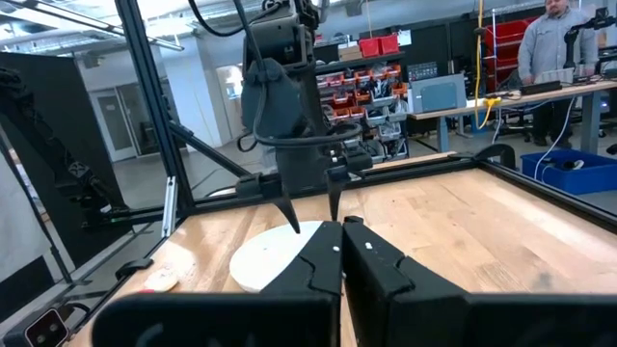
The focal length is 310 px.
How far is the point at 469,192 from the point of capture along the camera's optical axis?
60.1cm

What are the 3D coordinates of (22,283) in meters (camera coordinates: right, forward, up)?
(-1.830, 1.969, -0.697)

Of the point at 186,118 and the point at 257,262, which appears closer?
the point at 257,262

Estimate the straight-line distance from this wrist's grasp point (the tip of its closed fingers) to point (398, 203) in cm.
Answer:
52.6

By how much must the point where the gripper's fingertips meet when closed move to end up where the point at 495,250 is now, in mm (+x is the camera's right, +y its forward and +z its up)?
(236, 303, -82)

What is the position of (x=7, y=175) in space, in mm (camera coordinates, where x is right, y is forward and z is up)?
(-1961, 2002, -9)

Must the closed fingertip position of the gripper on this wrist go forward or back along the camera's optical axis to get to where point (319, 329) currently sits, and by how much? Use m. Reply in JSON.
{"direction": "back", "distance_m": 0.073}

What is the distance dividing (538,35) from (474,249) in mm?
3160

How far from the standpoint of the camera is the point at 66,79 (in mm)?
2486

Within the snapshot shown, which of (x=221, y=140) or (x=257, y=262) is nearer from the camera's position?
(x=257, y=262)

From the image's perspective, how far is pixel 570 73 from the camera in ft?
7.518

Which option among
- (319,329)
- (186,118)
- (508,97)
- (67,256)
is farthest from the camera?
(186,118)

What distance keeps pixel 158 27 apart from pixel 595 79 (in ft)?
16.481

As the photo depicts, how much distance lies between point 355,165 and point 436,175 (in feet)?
1.302

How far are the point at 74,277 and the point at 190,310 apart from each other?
9.725ft

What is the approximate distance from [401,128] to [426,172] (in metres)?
1.582

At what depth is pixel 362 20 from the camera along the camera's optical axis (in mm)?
4311

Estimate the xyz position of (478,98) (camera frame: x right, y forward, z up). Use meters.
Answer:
(1.155, 2.123, 0.518)

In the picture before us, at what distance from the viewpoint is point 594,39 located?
255.0 centimetres

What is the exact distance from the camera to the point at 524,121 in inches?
134.34

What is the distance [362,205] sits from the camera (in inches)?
24.74

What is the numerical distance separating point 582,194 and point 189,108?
4718 millimetres

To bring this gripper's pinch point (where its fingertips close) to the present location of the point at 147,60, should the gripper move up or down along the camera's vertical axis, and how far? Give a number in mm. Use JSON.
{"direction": "up", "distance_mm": 263}

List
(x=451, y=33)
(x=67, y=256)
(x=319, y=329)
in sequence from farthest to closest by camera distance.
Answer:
(x=451, y=33)
(x=67, y=256)
(x=319, y=329)

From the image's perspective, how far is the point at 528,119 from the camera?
3.425 m

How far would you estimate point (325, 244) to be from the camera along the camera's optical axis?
8.3 centimetres
